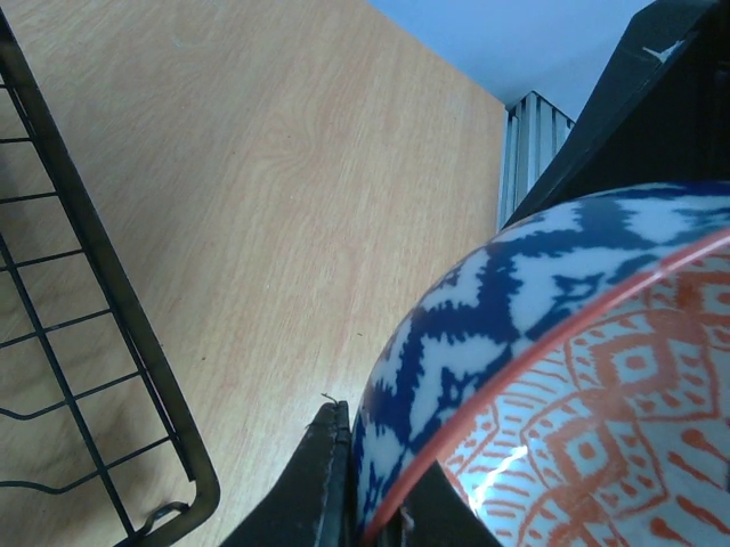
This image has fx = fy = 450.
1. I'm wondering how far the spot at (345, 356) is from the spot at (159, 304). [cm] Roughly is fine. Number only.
13
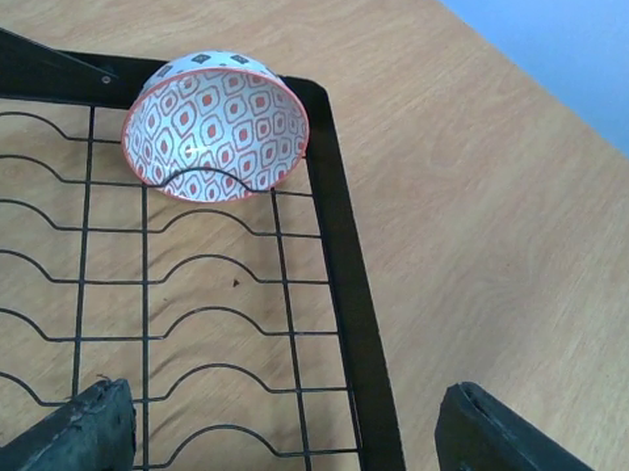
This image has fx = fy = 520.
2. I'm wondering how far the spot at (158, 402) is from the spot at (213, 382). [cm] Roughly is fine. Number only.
4
